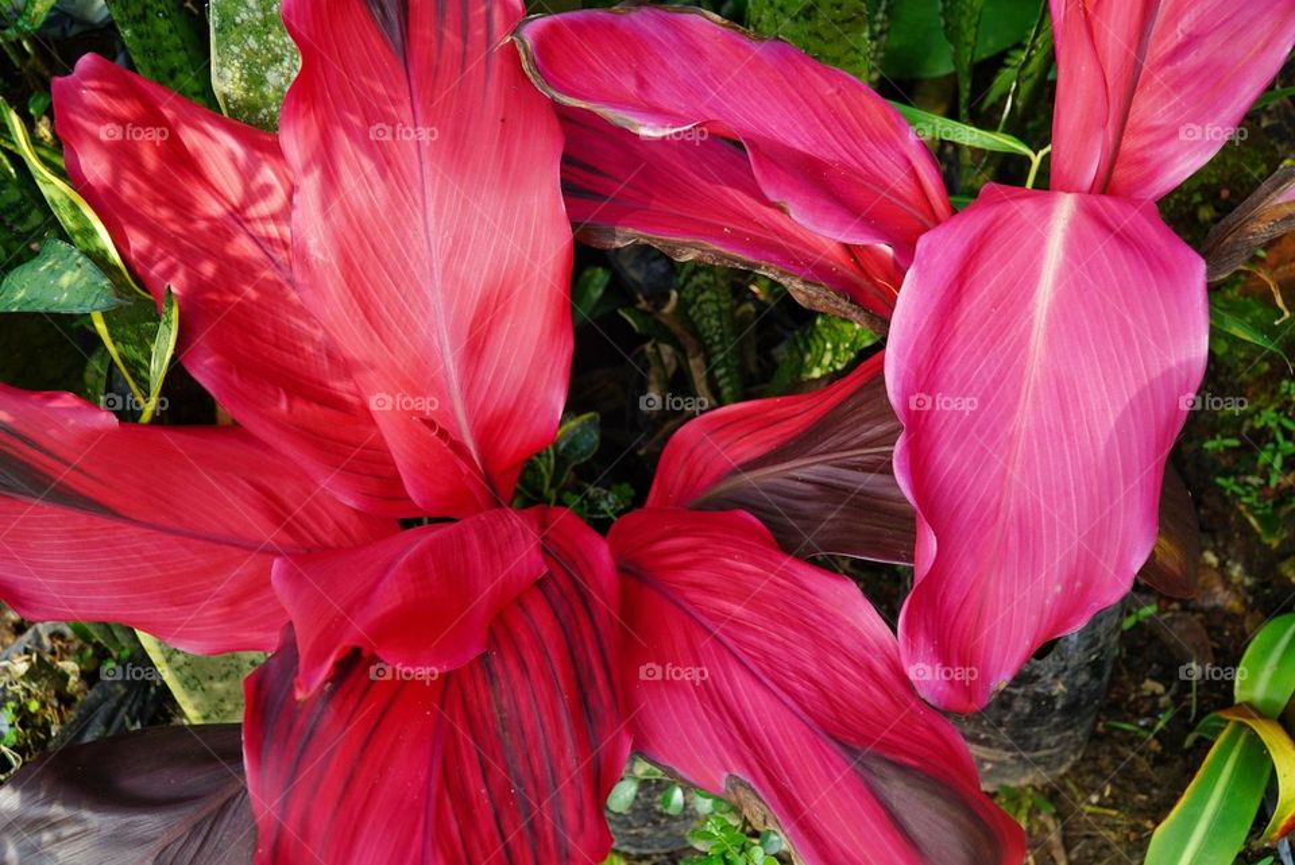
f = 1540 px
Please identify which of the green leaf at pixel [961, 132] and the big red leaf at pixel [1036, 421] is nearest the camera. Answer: the big red leaf
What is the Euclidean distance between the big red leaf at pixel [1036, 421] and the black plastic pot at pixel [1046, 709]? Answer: 283 millimetres
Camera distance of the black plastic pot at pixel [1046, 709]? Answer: 809 millimetres
